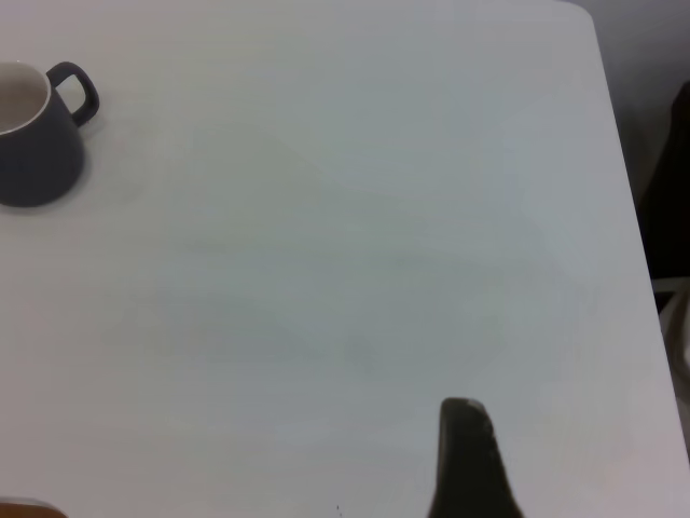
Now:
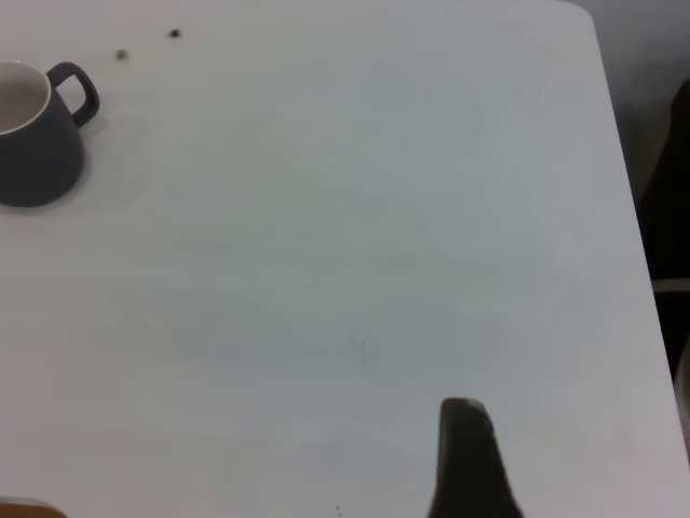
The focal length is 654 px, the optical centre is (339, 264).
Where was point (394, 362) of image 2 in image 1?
[393, 362]
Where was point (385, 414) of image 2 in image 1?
[384, 415]
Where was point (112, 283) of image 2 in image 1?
[112, 283]
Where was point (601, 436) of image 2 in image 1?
[600, 437]
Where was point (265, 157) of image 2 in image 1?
[265, 157]
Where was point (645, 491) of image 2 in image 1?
[644, 492]
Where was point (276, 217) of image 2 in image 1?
[276, 217]
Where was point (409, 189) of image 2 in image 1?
[408, 189]
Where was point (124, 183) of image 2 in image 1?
[124, 183]
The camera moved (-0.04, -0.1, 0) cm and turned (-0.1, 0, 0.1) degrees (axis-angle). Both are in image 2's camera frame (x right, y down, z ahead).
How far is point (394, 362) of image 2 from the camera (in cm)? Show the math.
Match in image 1: (393, 362)
Lens distortion: small
Without the rotation = (393, 362) rotated by (0.1, 0, -0.1) degrees = (393, 361)
Shift in x = 393 - 394 = -1 px, too small to triangulate
Depth ~ 48.6 cm
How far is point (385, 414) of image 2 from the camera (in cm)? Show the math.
Match in image 1: (384, 415)
Lens distortion: small
Without the rotation = (384, 415) rotated by (0.1, 0, -0.1) degrees = (384, 414)
Shift in x = 384 - 385 = -1 px, too small to triangulate
Depth ~ 46.6 cm
